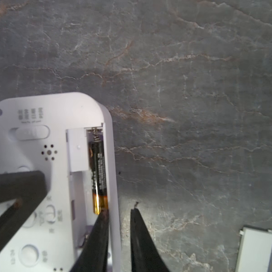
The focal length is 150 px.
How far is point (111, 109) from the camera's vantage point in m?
0.14

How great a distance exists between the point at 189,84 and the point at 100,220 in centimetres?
12.1

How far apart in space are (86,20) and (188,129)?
12.8cm

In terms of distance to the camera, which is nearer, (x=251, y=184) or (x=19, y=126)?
(x=19, y=126)

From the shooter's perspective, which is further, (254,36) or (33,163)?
(254,36)

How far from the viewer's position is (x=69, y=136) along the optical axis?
0.09 metres

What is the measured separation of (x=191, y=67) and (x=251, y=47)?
0.05 m

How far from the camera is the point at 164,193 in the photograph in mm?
140

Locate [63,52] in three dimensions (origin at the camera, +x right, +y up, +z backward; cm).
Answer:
(-6.7, 7.1, -13.0)

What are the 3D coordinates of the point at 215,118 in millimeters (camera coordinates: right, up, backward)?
(67, 15, -141)

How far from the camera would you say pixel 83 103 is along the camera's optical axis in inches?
3.28

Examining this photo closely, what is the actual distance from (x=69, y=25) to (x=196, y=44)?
114 millimetres

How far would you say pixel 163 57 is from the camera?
0.14 meters

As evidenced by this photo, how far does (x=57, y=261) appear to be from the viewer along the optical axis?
88mm

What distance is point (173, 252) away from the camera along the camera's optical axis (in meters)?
0.14

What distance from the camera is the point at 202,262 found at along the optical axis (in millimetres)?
145
